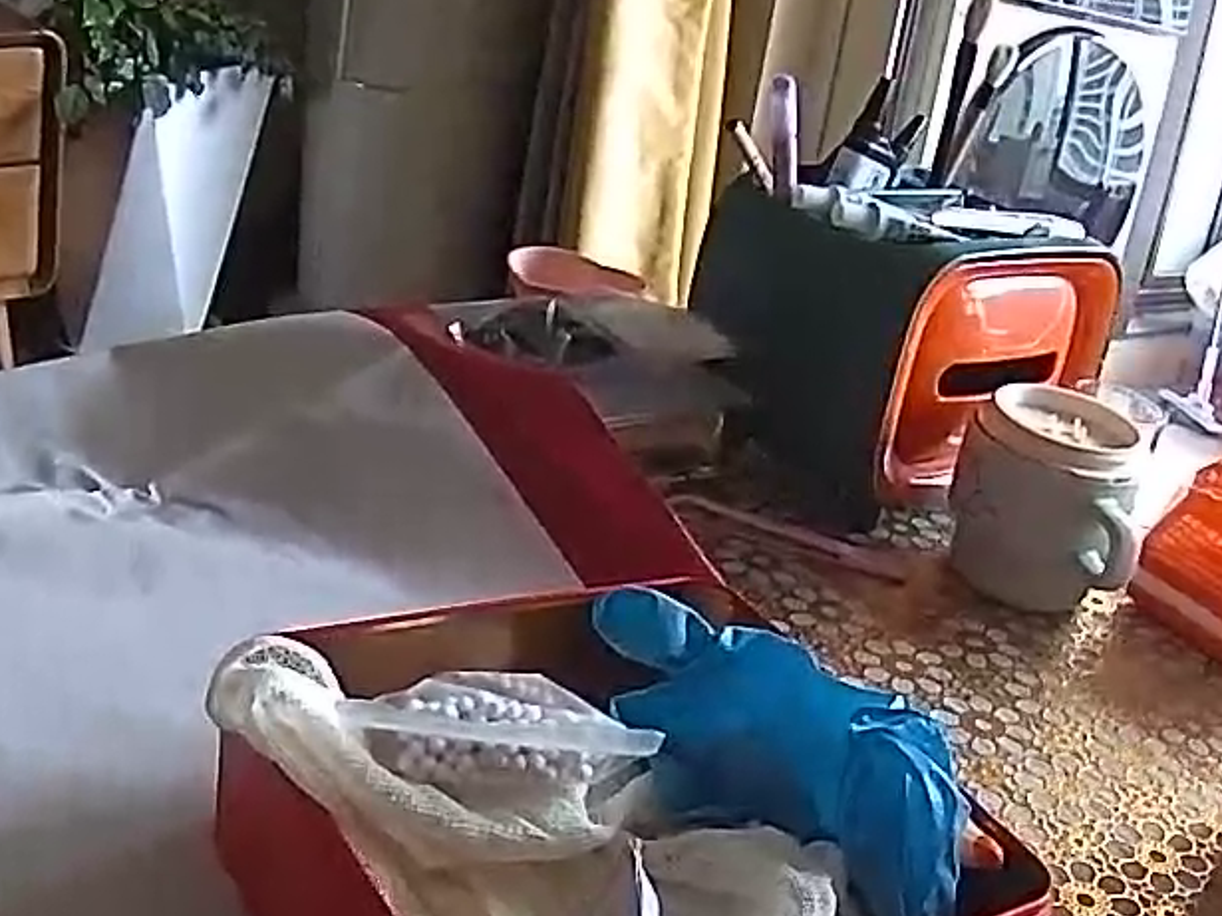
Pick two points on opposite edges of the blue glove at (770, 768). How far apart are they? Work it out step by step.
Actual size ~ 4.6 cm
Opposite edges: (738, 823), (827, 673)
Size in the image = sqrt((827 - 738)**2 + (823 - 673)**2) = 174 px
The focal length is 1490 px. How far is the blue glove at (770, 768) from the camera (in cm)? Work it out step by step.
Depth = focal length * actual size / size in the image = 1490 * 4.6 / 174 = 39.4 cm
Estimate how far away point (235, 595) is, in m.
0.555
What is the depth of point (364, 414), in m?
0.614
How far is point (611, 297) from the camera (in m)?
0.689
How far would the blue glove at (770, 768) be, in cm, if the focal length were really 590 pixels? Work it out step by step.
Depth = focal length * actual size / size in the image = 590 * 4.6 / 174 = 15.6 cm
